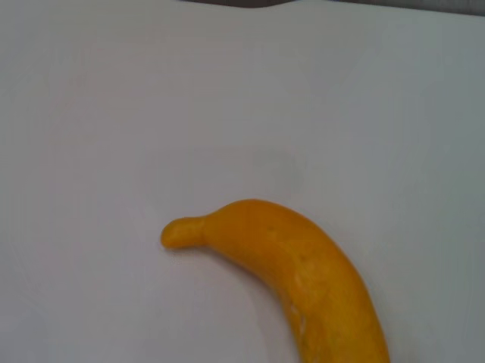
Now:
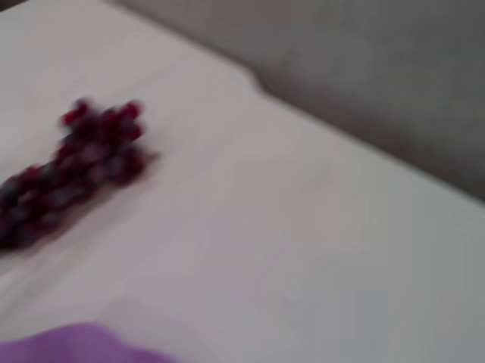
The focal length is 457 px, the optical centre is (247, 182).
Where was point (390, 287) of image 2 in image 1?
[123, 101]
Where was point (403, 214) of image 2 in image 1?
[136, 35]
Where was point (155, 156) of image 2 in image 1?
out of view
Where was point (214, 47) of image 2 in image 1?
out of view
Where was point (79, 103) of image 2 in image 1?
out of view
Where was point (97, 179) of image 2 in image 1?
out of view
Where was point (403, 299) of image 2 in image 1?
[137, 107]
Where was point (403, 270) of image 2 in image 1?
[137, 82]
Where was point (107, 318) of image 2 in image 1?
out of view
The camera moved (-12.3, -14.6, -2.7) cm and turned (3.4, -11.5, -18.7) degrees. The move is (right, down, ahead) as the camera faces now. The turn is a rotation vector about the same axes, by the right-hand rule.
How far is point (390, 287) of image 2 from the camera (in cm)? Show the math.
Same point in image 1: (123, 101)
Lens distortion: small
Corrected for the turn = (123, 101) rotated by (-3.4, 11.5, 18.7) degrees = (243, 111)
Disparity in y = 111 - 287 = -176 px
Pixels from centre = 111 - 182 = -71 px
Depth = (focal length × move down - pixels from centre × move ahead) / disparity = (457 × (-14.6) - (-71) × (-2.7)) / (-176) = (-6672.2 - 191.7) / (-176) = -6863.9 / (-176) = 39.0 cm
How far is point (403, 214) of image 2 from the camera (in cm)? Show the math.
Same point in image 1: (136, 35)
Lens distortion: small
Corrected for the turn = (136, 35) rotated by (-3.4, 11.5, 18.7) degrees = (276, 54)
Disparity in y = 54 - 214 = -160 px
Pixels from centre = 54 - 182 = -128 px
Depth = (focal length × move down - pixels from centre × move ahead) / disparity = (457 × (-14.6) - (-128) × (-2.7)) / (-160) = (-6672.2 - 345.6) / (-160) = -7017.8 / (-160) = 43.9 cm
